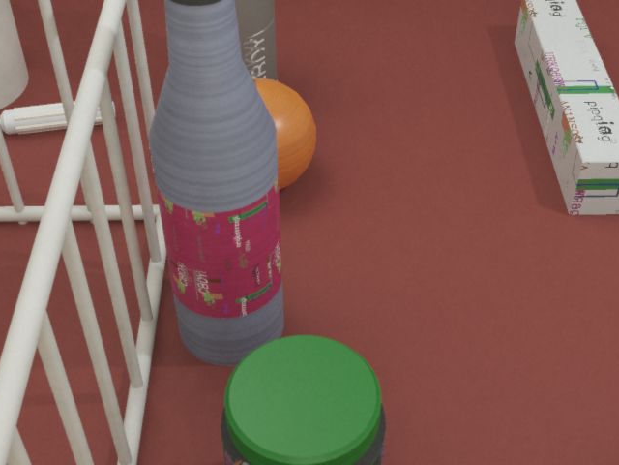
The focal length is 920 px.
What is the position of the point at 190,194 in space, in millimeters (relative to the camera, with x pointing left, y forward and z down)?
(55, 423, -17)

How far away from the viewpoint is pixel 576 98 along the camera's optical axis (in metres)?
0.610

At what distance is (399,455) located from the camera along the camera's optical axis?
1.533ft

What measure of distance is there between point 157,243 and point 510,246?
0.217 meters

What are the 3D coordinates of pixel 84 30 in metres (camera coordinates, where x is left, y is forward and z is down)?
(0.184, 0.757, -0.165)

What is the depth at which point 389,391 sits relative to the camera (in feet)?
1.627

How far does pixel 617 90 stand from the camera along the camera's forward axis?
0.693m

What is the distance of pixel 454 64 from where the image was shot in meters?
0.719

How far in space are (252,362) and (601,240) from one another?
0.935ft

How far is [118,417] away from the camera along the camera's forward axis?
42.6cm

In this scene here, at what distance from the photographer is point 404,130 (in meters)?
0.659

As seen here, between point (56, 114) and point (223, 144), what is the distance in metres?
0.282

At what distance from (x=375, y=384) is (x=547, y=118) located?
1.078 ft

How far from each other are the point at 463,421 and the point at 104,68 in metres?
0.253

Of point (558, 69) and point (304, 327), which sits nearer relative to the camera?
point (304, 327)

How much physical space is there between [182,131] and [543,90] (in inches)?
13.24

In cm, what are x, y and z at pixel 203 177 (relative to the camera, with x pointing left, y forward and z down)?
(4.7, 41.4, -2.5)

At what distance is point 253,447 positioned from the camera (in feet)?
1.180

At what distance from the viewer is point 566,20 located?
679 mm
